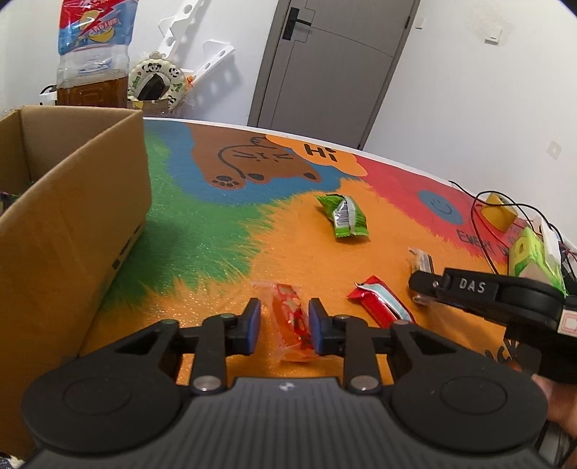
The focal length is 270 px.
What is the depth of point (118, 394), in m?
0.05
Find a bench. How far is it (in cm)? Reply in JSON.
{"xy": [224, 231], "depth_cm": 22.5}
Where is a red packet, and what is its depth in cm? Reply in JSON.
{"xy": [381, 301], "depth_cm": 18.8}
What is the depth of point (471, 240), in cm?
34.2
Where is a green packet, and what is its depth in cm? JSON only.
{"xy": [344, 215], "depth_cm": 24.7}
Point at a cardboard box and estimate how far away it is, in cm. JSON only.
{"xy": [72, 217], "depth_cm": 9.5}
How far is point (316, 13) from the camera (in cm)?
121.2
